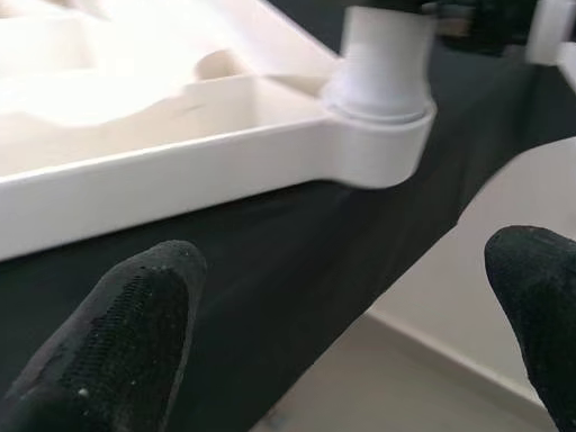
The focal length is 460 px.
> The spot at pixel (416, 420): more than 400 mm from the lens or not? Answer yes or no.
Yes
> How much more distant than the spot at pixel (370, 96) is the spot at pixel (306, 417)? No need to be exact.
638 mm
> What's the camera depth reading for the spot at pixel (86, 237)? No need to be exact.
192 mm
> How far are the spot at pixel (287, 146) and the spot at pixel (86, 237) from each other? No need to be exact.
92 mm
